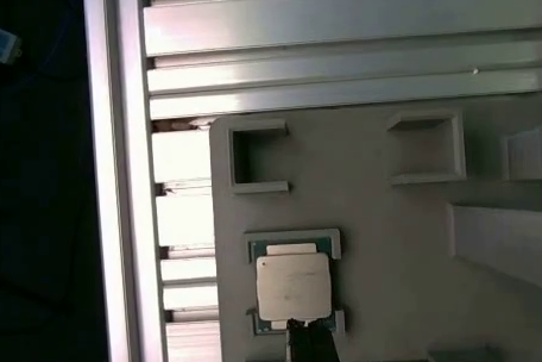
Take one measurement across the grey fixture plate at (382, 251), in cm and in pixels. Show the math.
Physical size ≈ 15.5 cm
Edge pixels: (388, 105), (400, 360)
Size in the image = √((400 − 388)² + (360 − 105)²) = 255 px
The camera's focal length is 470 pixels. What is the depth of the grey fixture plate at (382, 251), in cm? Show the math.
Distance from the camera = focal length × physical size / size in the image = 470 × 15.5 / 255 = 28.6 cm
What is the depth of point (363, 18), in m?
0.29
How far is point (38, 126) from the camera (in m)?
1.14
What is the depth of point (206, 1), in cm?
29.6
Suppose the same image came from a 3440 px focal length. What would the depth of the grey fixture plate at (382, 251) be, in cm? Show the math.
Distance from the camera = focal length × physical size / size in the image = 3440 × 15.5 / 255 = 209.1 cm
